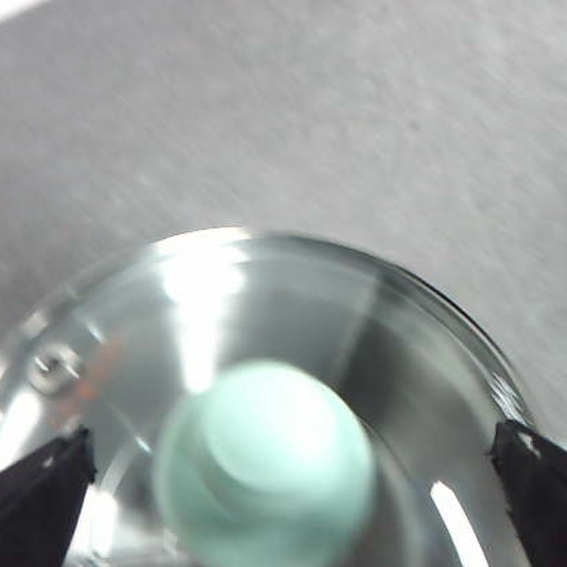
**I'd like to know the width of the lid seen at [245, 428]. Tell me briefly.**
The breadth of the lid seen at [245, 428] is about 4.6 cm.

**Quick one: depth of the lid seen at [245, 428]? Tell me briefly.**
The lid seen at [245, 428] is at a depth of 12.2 cm.

